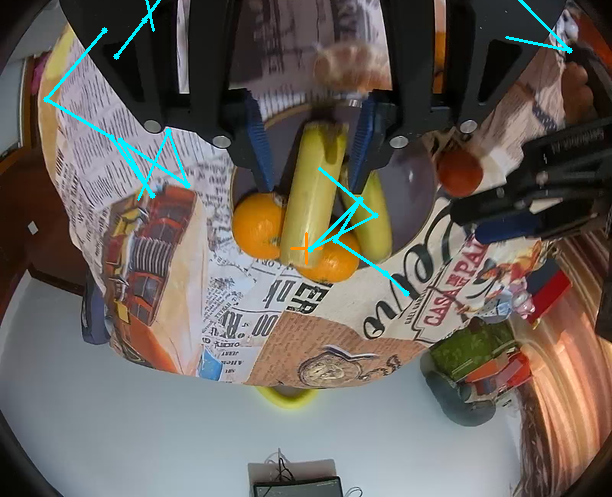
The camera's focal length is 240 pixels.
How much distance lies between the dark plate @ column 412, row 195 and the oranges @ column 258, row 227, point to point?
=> 14.9 cm
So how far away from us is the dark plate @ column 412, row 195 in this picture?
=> 21.5 cm
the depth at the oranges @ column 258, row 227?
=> 19.0 cm
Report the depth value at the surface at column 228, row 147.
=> 8.3 cm
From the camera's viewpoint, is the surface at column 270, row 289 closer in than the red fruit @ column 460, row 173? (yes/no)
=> no
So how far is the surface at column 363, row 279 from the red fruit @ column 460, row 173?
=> 19.2 cm
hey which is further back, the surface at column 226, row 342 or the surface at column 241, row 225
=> the surface at column 226, row 342
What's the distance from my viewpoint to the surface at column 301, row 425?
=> 91.3 cm
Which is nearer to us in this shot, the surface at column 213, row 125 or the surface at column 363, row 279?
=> the surface at column 213, row 125
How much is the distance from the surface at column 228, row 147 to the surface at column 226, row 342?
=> 34.4 cm
